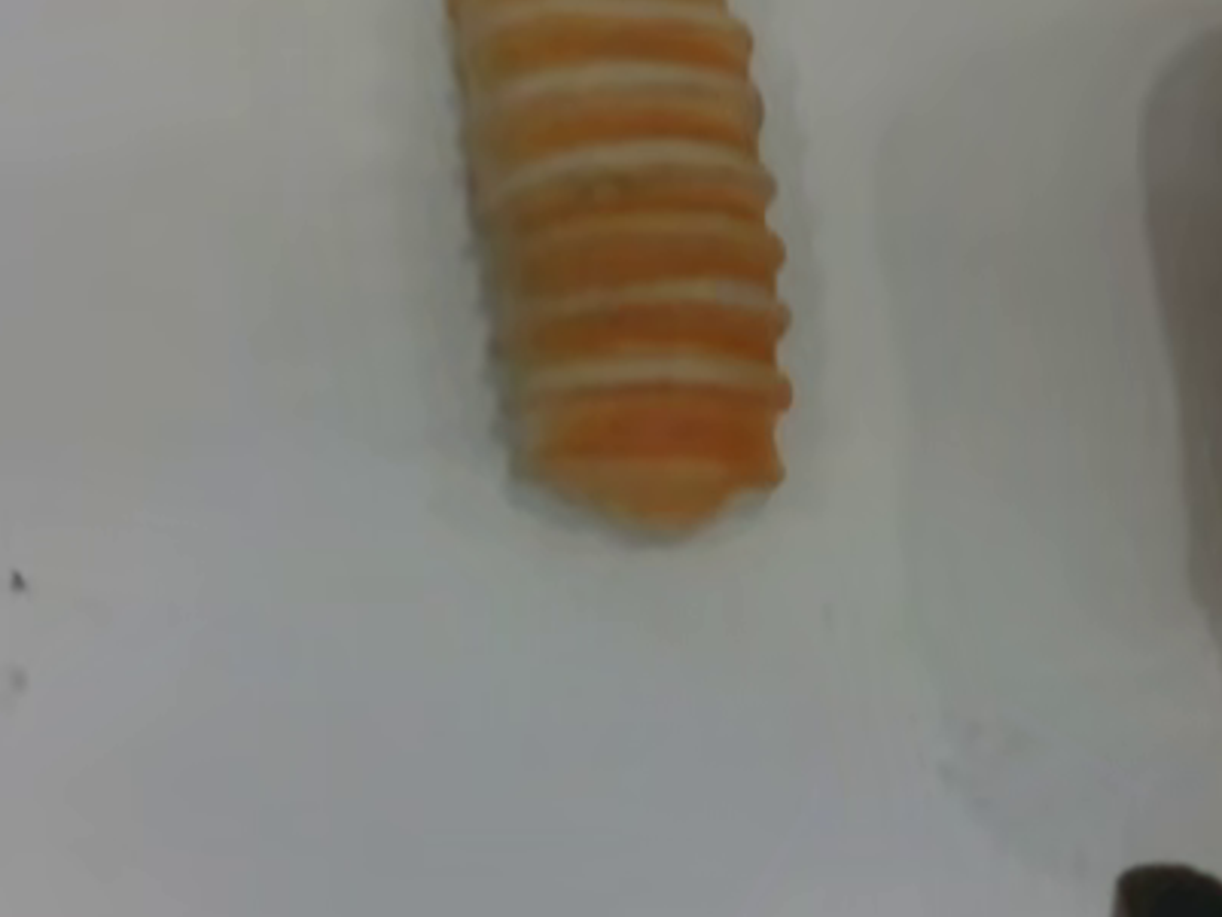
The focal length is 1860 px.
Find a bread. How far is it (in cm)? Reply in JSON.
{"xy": [626, 196], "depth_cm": 34.0}
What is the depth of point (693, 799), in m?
0.360
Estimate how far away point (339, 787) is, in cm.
35.1
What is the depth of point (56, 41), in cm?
39.0
